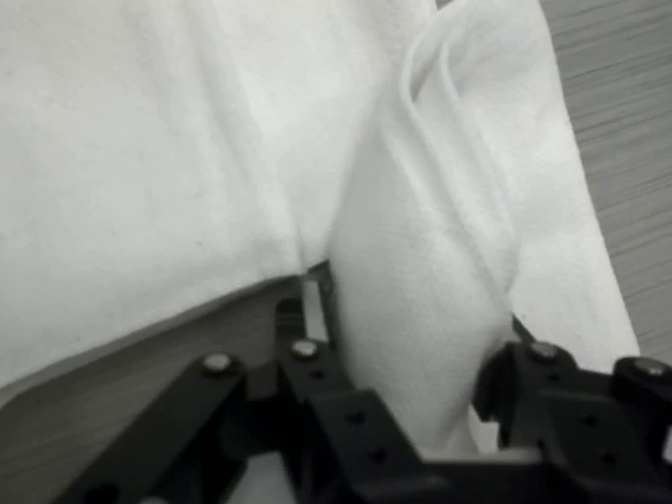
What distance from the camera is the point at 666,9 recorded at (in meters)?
0.207

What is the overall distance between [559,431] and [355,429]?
1.34 inches

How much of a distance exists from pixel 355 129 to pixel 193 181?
5.0cm

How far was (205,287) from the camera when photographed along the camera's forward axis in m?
0.156

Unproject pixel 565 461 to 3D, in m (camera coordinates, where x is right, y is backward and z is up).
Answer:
(0.036, -0.095, -0.033)

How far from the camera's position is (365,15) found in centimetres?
17.0

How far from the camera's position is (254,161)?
159mm

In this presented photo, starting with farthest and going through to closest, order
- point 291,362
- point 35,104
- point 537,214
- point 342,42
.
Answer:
point 537,214, point 342,42, point 35,104, point 291,362

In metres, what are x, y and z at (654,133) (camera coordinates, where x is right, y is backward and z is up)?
(0.106, -0.208, 0.040)

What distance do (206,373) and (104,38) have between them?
0.092 meters

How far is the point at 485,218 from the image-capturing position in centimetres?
14.2

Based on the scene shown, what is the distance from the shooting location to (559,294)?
0.649 feet

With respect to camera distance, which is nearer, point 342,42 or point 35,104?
point 35,104

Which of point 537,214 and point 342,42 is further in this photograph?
point 537,214

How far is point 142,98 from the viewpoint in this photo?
0.491 feet

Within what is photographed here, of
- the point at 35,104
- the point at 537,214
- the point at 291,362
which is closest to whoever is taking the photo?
the point at 291,362

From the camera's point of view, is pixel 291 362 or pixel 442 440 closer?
pixel 291 362

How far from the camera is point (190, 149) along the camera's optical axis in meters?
0.154

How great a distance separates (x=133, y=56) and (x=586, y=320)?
16.3 centimetres

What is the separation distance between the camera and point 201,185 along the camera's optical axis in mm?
155

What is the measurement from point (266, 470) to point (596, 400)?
0.107 metres

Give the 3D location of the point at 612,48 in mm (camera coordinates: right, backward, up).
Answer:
(90, -202, 67)

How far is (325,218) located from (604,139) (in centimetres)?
10.0
